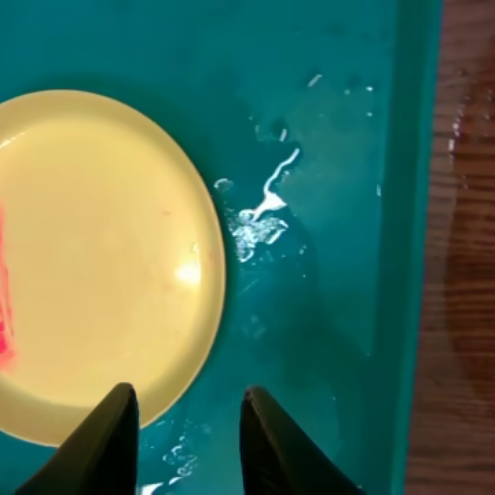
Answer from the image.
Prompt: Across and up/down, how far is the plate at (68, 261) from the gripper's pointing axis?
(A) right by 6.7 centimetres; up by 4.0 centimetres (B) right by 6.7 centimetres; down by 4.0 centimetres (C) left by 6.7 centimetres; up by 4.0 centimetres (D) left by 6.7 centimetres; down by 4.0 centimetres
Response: (D) left by 6.7 centimetres; down by 4.0 centimetres

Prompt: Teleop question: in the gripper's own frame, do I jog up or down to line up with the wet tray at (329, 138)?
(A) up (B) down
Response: (A) up

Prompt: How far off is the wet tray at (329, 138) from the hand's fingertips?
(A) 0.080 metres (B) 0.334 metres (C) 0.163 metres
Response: (C) 0.163 metres

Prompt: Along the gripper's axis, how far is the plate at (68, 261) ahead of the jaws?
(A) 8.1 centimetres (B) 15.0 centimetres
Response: (B) 15.0 centimetres

